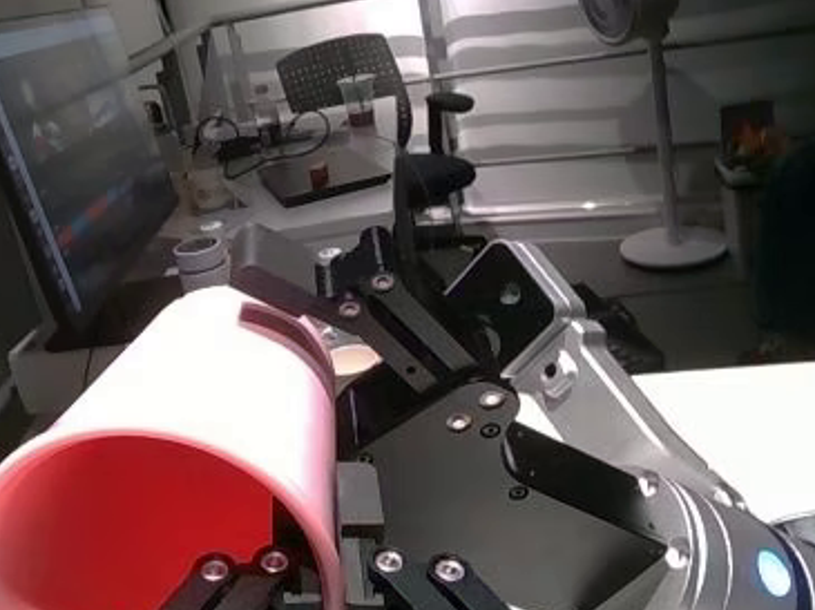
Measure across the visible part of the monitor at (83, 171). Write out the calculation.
Real span: about 36.0 cm
Edges: (23, 18), (124, 274)
Apparent span = sqrt((124 - 23)^2 + (274 - 18)^2) = 275 px
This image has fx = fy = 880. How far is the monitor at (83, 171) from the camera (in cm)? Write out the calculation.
Distance = focal length * real span / apparent span = 880 * 36.0 / 275 = 115.2 cm
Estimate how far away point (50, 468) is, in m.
0.19
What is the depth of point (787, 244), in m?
1.91
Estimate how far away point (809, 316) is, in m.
1.93
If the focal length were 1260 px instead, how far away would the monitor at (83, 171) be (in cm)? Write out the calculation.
Distance = focal length * real span / apparent span = 1260 * 36.0 / 275 = 164.9 cm
